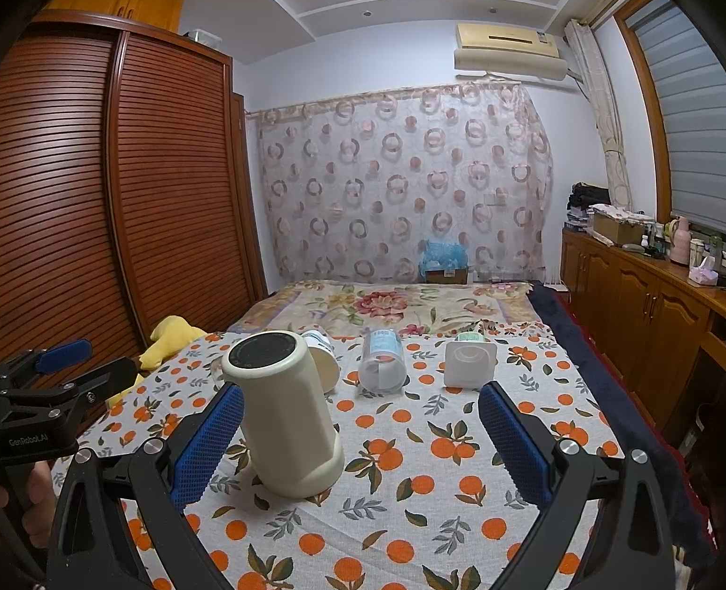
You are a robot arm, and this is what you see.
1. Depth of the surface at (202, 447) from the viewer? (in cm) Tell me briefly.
7cm from the camera.
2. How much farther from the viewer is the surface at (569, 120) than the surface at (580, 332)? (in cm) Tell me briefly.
It's 65cm farther away.
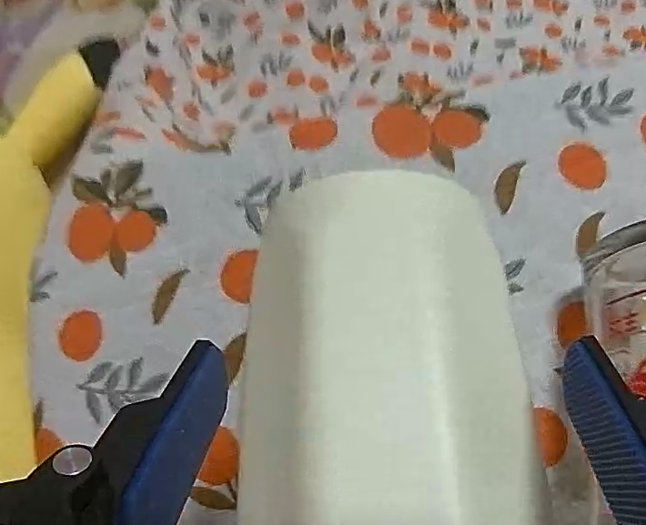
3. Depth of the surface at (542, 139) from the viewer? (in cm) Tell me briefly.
21cm from the camera.
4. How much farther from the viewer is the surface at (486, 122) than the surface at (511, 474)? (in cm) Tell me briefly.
It's 10cm farther away.
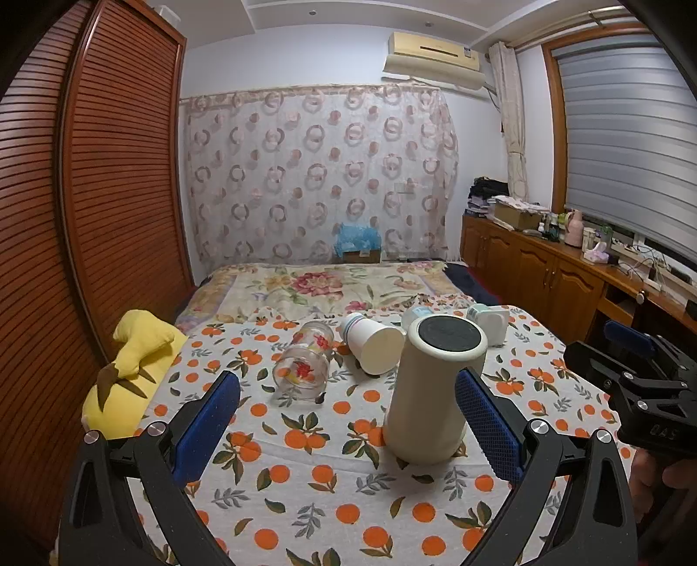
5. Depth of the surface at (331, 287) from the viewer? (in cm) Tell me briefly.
131cm from the camera.
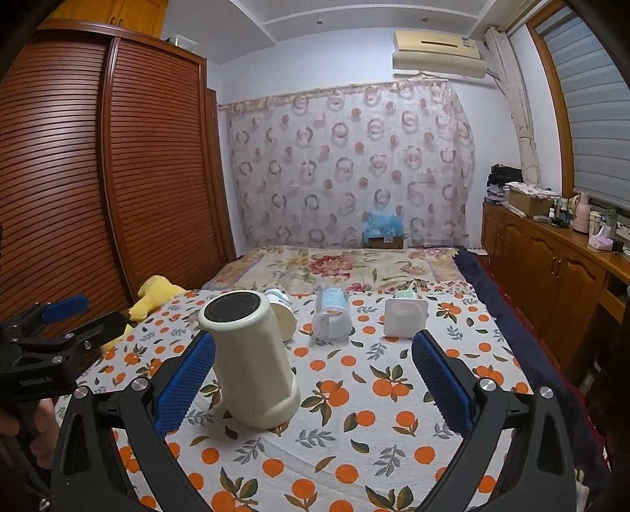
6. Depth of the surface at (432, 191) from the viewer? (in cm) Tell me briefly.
190cm from the camera.
